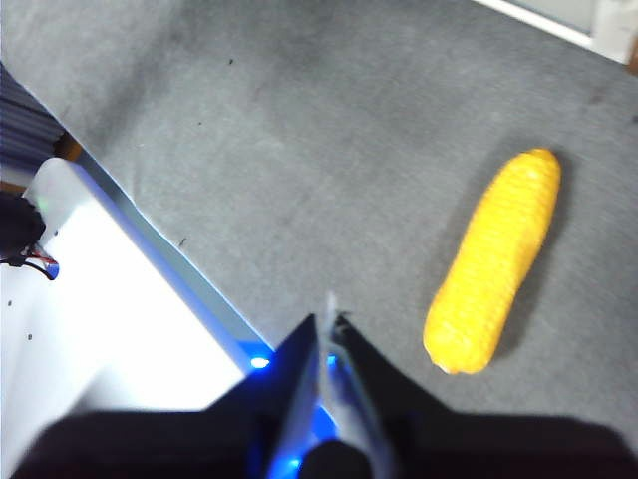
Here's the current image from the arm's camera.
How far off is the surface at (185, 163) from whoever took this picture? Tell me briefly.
Depth: 39.2 cm.
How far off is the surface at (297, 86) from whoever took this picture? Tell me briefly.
Depth: 35.3 cm.
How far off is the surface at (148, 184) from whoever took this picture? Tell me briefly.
Depth: 40.8 cm.
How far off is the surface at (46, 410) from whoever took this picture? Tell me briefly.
Depth: 41.7 cm.
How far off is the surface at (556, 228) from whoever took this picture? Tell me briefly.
Depth: 26.4 cm.
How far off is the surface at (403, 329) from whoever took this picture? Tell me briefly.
Depth: 29.2 cm.
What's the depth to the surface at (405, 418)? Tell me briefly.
Approximately 6.2 cm.
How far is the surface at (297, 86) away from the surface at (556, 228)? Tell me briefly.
Around 21.3 cm, point to point.
